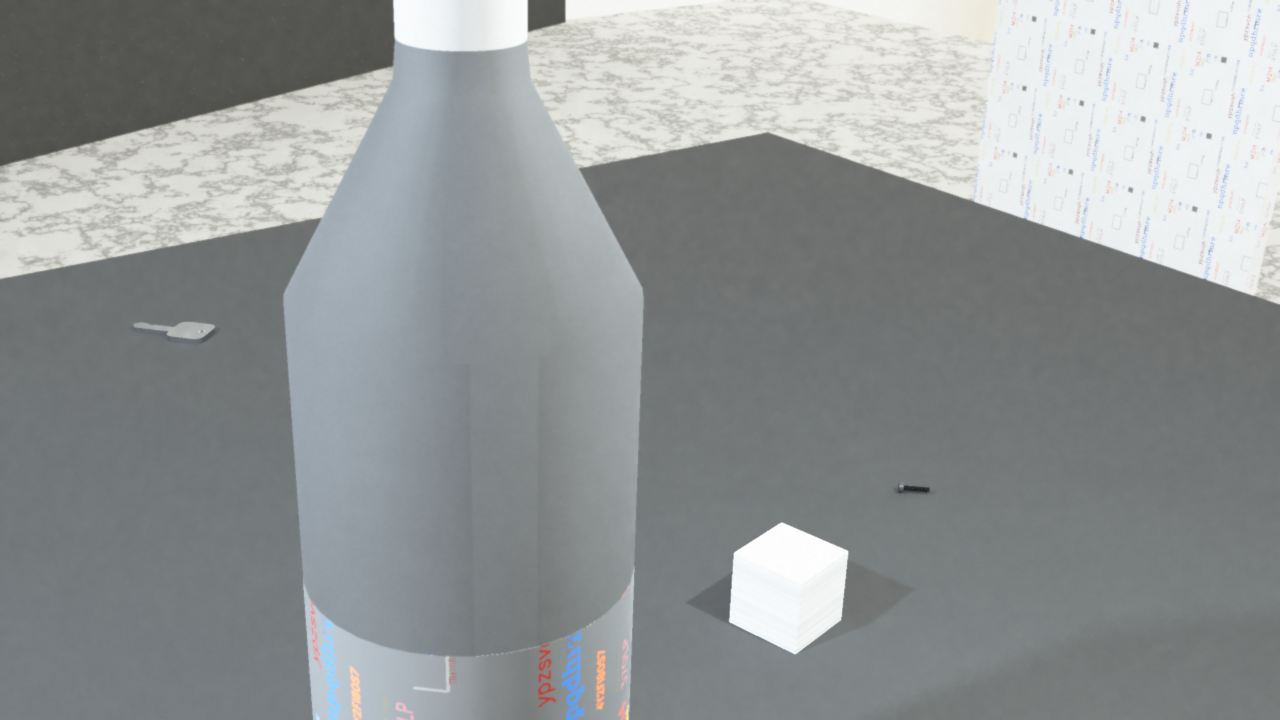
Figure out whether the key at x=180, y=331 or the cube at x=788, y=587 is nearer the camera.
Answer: the cube
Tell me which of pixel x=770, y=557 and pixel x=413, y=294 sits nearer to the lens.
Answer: pixel x=413, y=294
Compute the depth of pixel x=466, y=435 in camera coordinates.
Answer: 330 mm
